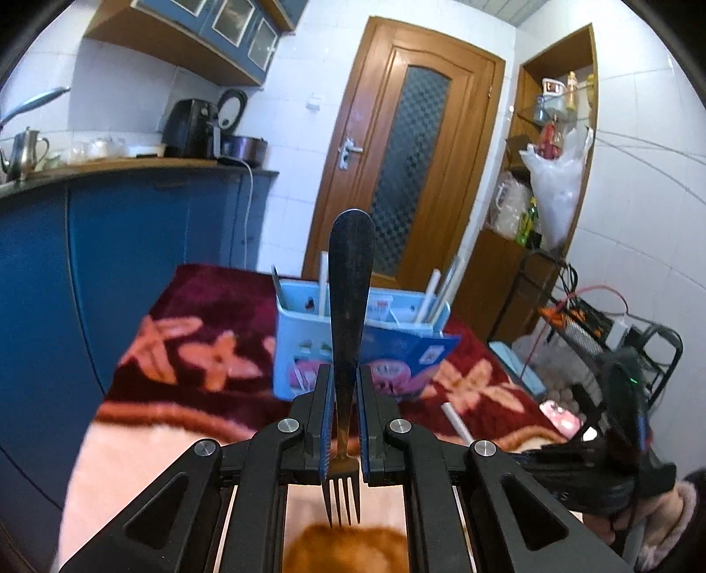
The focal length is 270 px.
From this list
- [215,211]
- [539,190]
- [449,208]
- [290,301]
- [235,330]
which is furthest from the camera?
[449,208]

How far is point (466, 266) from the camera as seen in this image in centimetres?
139.1

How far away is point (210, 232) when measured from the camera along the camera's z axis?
0.95 meters

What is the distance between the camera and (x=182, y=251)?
795 millimetres

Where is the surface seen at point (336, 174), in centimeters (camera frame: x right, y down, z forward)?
(-5.6, -68.7, 136.6)

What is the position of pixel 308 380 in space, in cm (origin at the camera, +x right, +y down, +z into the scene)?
(-3.7, 7.5, 25.1)

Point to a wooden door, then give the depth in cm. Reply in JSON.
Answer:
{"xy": [410, 158], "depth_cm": 131.1}

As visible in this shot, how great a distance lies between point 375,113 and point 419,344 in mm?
1428

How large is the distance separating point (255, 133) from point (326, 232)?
2.462 ft

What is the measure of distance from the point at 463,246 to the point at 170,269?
1480 mm

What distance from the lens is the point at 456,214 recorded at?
1413 millimetres

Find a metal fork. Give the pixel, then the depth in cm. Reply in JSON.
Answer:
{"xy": [348, 326], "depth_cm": 9.9}

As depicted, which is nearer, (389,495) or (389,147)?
(389,495)

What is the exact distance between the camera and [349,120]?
1.23 meters

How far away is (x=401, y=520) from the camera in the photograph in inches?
6.55

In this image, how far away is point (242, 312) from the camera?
389 mm

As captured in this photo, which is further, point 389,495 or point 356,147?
point 356,147

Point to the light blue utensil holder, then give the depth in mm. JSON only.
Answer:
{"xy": [300, 348], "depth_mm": 237}

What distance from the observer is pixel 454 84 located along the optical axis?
108.4cm

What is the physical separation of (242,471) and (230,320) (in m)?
0.34
